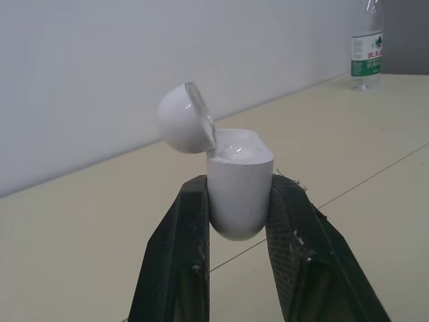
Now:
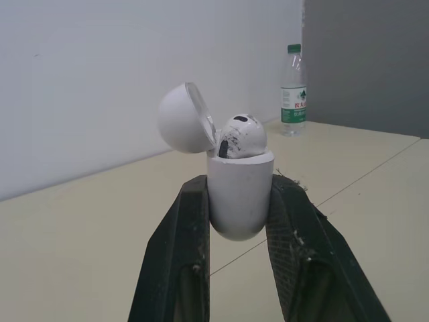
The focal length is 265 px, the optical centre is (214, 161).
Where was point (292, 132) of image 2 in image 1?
[364, 86]
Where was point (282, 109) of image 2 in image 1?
[353, 62]
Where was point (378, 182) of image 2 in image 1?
out of view
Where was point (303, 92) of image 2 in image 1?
[379, 39]
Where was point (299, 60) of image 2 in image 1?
[376, 1]
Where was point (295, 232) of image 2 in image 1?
on the gripper
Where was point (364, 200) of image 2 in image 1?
out of view
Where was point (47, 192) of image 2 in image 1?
[122, 157]
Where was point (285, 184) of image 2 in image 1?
on the gripper
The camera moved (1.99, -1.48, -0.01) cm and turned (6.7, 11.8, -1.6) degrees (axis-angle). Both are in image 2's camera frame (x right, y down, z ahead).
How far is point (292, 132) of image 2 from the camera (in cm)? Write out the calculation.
Same point in image 1: (364, 86)
Lens distortion: small
Without the rotation = (364, 86) rotated by (-6.7, -11.8, 1.6) degrees = (297, 127)
Shift in x = 297 - 292 = 5 px, too small to triangulate
Depth by eye ≈ 73.8 cm
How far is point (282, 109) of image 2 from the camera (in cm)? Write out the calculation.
Same point in image 1: (353, 62)
Lens distortion: small
Without the rotation = (353, 62) rotated by (-6.7, -11.8, 1.6) degrees = (288, 105)
Shift in x = 288 - 282 = 6 px, too small to triangulate
Depth by eye ≈ 74.6 cm
